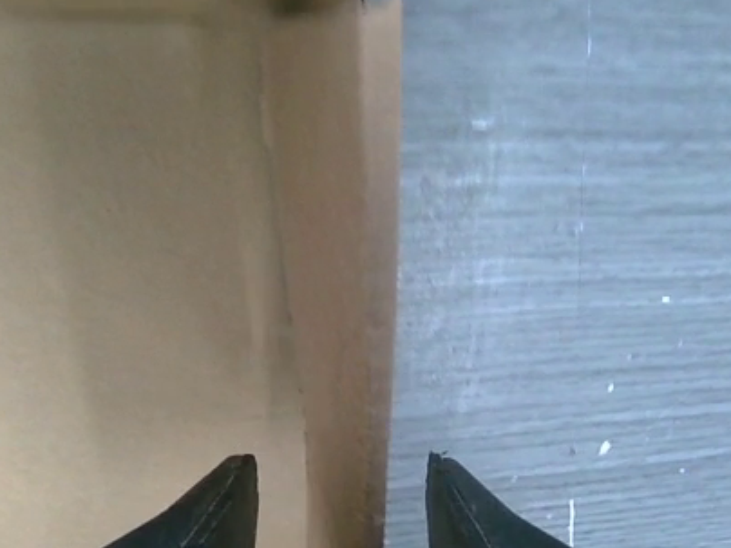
Determine if the end effector, advanced 3 in along its pointing direction, would still be short of the box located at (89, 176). (Y/N)
N
Exercise: find the lateral displacement from the fingertips to the box.
left 1.9 in
